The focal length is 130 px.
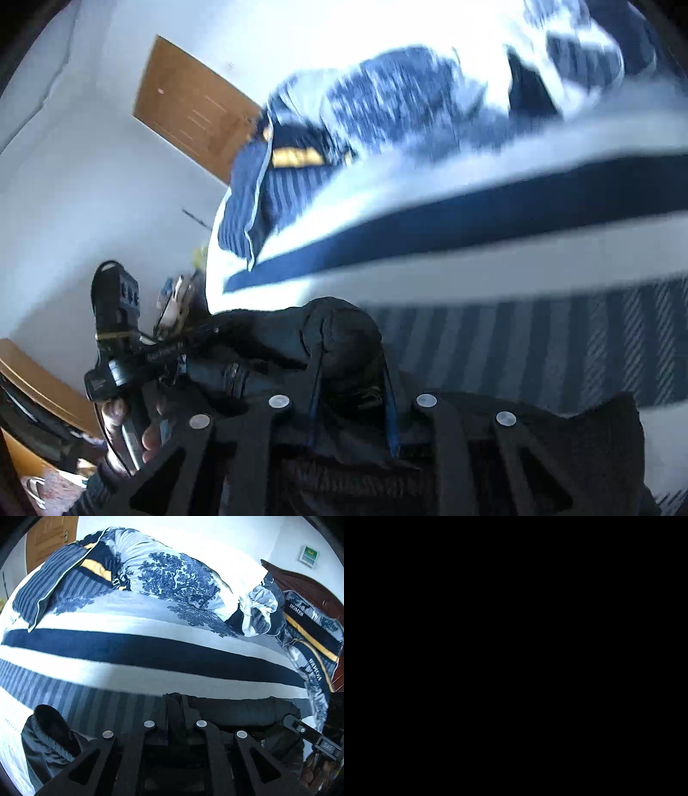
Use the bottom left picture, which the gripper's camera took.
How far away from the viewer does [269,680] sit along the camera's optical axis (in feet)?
1.188

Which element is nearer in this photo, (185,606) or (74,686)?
(74,686)

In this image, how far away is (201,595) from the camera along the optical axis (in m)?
0.446

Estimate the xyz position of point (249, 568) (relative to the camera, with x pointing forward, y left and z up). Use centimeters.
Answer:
(46.6, -40.7, 50.9)

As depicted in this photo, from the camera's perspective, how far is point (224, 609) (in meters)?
0.459

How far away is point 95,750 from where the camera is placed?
57mm

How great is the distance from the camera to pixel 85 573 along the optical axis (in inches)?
13.22

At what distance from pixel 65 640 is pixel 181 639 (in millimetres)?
336

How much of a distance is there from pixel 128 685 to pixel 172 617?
0.270 meters

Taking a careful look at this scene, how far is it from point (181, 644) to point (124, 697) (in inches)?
7.82

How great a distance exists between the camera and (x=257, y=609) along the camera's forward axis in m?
0.449

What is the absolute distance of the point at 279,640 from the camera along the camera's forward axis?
0.561m

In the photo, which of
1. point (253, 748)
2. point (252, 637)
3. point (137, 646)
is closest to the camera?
point (253, 748)

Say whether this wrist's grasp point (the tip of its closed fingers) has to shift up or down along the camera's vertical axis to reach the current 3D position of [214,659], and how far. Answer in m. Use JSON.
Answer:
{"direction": "up", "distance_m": 0.049}

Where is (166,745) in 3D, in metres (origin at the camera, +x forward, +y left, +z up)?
(0.073, 0.004, -0.052)

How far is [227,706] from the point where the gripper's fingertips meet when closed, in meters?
0.090

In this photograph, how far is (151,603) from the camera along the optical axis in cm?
44.2

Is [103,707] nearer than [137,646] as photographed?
Yes

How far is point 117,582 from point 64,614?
260mm

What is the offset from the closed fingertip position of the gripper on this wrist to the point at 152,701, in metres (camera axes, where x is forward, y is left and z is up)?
(0.113, 0.038, -0.037)

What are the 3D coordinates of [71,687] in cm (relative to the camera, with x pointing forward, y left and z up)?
(21.4, 21.3, -4.8)

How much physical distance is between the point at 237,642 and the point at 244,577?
351 millimetres

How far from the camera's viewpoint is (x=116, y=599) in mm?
424

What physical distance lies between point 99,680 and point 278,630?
781 mm

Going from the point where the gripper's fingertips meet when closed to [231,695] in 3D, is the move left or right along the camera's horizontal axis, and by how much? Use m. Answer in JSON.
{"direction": "right", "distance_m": 0.144}

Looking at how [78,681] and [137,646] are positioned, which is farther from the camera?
[137,646]

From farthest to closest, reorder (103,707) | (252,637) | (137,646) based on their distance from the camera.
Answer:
(252,637)
(137,646)
(103,707)
